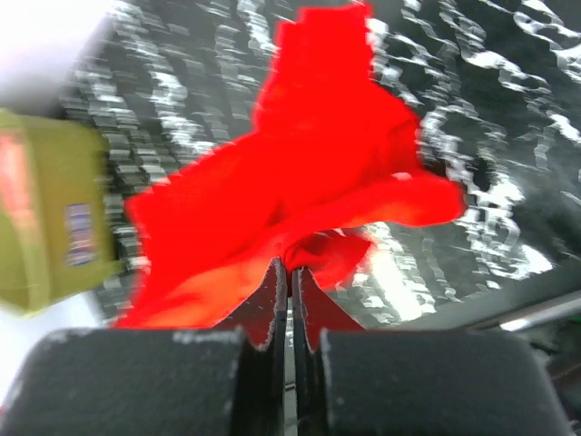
3D dist the surface at <360, 86> to the surface at <253, 95> ... 0.171 m
the surface at <368, 15> distance from lens ... 0.433 m
farther item, the surface at <253, 95> vs the surface at <42, 57> ... The surface at <42, 57>
farthest of the surface at <243, 116> and the surface at <17, 313> ... The surface at <17, 313>
the surface at <315, 316> camera range ... 0.087 m
